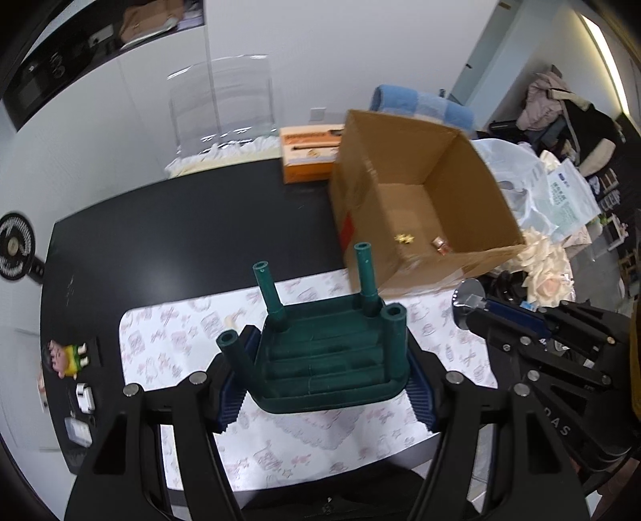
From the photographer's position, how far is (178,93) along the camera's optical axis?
68.0 centimetres

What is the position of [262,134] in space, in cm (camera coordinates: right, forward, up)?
(-28.9, 98.0, 59.1)

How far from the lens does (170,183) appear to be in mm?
513

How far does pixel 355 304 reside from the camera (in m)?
0.128

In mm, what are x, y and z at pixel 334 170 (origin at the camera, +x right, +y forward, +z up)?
(17, 483, 195)

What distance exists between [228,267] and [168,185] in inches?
11.76

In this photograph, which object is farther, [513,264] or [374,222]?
[513,264]

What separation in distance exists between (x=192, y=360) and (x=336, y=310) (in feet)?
1.273

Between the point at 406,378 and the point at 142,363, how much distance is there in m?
0.503

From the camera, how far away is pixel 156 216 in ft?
1.558

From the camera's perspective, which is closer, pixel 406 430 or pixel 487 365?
pixel 406 430

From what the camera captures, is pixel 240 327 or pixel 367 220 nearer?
pixel 367 220

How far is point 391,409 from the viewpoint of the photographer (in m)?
0.399

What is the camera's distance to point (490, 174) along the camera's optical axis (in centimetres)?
37.7

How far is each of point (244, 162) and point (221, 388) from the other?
0.599 meters

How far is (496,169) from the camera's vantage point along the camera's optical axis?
0.592m

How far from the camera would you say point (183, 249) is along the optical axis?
1.498 ft

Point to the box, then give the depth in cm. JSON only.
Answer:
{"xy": [360, 180], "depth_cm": 34.7}

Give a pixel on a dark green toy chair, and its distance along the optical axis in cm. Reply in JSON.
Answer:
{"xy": [329, 348], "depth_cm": 10.4}

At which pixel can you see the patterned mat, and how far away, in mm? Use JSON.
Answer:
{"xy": [168, 344], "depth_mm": 381}
